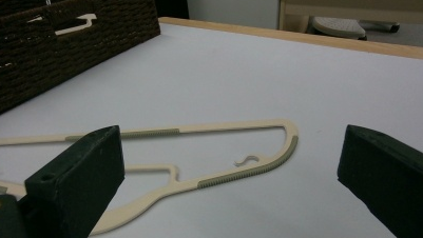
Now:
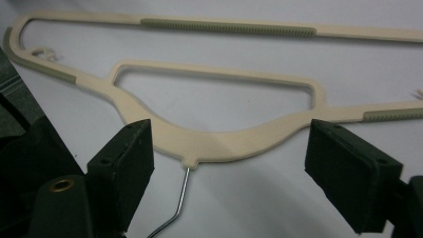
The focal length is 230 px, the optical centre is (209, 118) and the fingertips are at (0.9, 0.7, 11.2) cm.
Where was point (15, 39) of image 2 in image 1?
out of view
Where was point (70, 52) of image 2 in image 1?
[8, 169]
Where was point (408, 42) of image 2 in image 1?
[238, 129]
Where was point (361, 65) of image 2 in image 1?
[206, 149]
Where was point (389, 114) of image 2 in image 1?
[214, 180]
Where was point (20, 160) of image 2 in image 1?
out of view
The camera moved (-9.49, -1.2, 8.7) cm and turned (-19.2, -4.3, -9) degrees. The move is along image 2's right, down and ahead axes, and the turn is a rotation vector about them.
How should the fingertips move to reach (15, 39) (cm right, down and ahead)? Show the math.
In image 1: out of view, so can't triangulate
Depth ≈ 20.4 cm
Right of the camera ≈ -17.4 cm
Down from the camera ≈ -7.1 cm
Offset = (right, down, depth) - fingertips = (-17.4, -7.1, 20.4) - (0.9, 0.7, 11.2) = (-18.3, -7.8, 9.2) cm
Between the fingers? no
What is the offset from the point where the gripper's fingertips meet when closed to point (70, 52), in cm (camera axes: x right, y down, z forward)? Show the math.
In image 1: (8, 169)
Lens distortion: small
Corrected for the turn = (8, 169) rotated by (19.2, 4.3, 9) degrees = (36, 62)
Parallax in x = 36 - 70 = -34 px
Pixels from centre = 36 - 209 = -173 px
Depth = (focal length · move right - pixels from centre · move ahead) / parallax = (230 · (-9.49) - (-173) · 8.7) / (-34) = (-2182.7 - (-1505.1)) / (-34) = -677.6 / (-34) = 19.9 cm
Right of the camera ≈ -12.2 cm
Down from the camera ≈ -5.9 cm
Offset = (right, down, depth) - fingertips = (-12.2, -5.9, 19.9) - (0.9, 0.7, 11.2) = (-13.1, -6.6, 8.7) cm
Between the fingers? no
